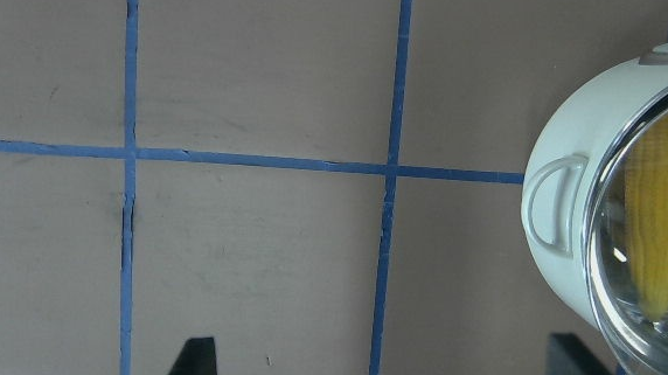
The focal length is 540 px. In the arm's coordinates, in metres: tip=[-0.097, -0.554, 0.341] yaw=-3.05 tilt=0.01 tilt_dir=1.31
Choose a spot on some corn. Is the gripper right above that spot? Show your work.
Corn: at (665, 160)
Where the gripper would land: (350, 172)
Error right in the picture ≈ 0.233 m
Error up in the picture ≈ 0.022 m
Picture right, in the arm's axes = (cos(yaw), sin(yaw)) = (cos(-3.05), sin(-3.05)) = (-0.996, -0.091)
Picture up, in the arm's axes = (-sin(yaw), cos(yaw)) = (0.091, -0.996)
Move = error right × picture right + error up × picture up = 0.233 × (-0.996, -0.091) + 0.022 × (0.091, -0.996) = (-0.230, -0.043) m
Goal = tip + move = (-0.097, -0.554) + (-0.230, -0.043) = (-0.327, -0.597) m
Length of the move = √((-0.230)² + (-0.043)²) = 0.234 m
Lined up (within 0.02 m)? 0.234 ≥ 0.02, so no
